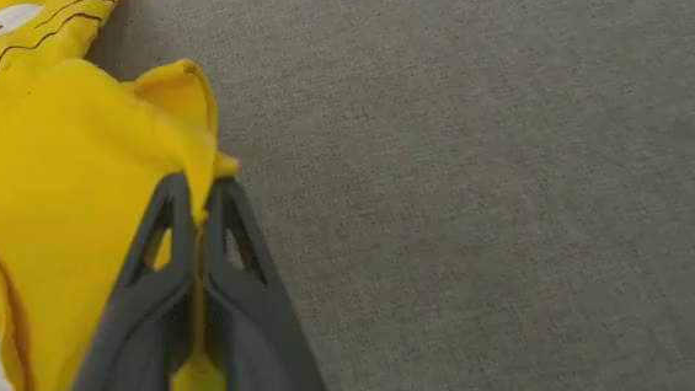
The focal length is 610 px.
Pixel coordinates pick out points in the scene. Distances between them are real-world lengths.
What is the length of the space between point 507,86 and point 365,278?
0.108 metres

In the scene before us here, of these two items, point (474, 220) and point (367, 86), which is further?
point (367, 86)

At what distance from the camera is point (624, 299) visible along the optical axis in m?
0.230

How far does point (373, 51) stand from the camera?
29.4cm

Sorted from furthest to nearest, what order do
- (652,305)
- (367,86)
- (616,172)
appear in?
(367,86)
(616,172)
(652,305)

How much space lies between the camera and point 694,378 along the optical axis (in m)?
0.219

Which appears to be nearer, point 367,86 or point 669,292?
point 669,292

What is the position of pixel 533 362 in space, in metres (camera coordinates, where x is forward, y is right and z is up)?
(0.220, 0.057, -0.052)

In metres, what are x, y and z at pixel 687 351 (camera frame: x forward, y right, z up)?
(0.223, 0.102, -0.047)

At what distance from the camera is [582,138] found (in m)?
0.263

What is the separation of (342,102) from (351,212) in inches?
2.22

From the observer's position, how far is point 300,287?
232 mm

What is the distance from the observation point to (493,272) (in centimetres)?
23.5

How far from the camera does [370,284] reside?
23.2 cm

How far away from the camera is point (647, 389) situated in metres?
0.217

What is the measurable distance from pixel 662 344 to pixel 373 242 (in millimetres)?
93

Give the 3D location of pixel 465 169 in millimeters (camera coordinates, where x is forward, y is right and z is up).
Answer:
(256, 44, 11)

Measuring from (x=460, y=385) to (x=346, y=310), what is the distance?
0.042 metres

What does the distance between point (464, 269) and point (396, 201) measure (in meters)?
0.035

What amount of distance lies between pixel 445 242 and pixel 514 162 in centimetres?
4.5

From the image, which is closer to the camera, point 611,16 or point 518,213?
point 518,213

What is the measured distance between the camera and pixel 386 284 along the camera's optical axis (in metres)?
0.232

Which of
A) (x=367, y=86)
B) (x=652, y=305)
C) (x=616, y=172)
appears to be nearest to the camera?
(x=652, y=305)
